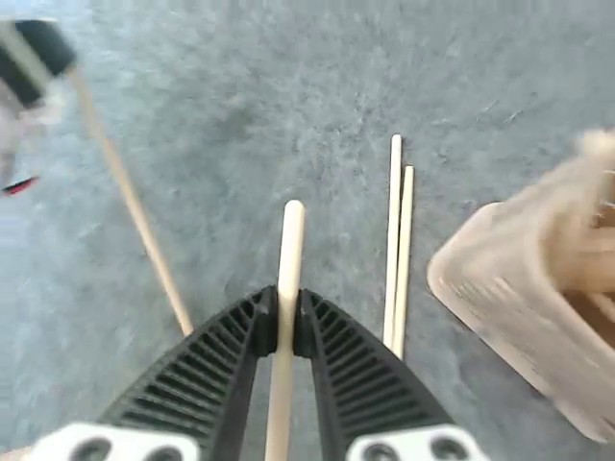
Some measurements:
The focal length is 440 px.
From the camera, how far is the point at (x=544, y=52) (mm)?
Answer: about 295 millimetres
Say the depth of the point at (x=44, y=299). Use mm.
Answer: about 318 millimetres
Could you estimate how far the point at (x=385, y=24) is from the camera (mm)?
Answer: about 321 millimetres
